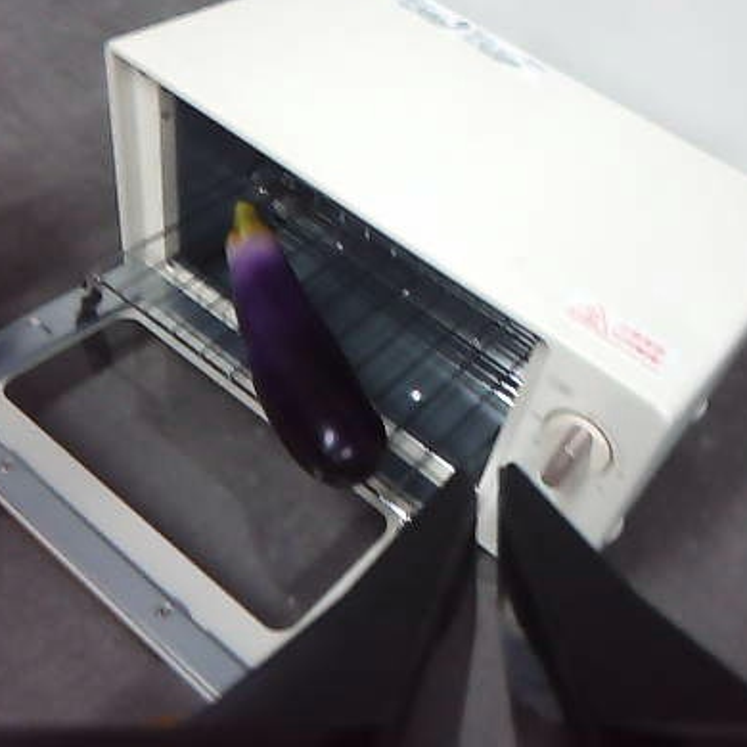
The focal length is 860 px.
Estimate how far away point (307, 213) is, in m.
0.662
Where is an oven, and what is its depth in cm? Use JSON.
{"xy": [489, 156], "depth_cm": 46.9}
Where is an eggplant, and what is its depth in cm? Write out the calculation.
Position in the image: (299, 355)
Edges: (252, 369), (327, 326)
Span in the image = √((327 - 252)² + (369 - 326)²) = 86 px
True span ≈ 4.5 cm
Distance = focal length × true span / span in the image = 860 × 4.5 / 86 = 45.0 cm
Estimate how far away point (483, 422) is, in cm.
57.5
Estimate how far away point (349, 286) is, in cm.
63.7
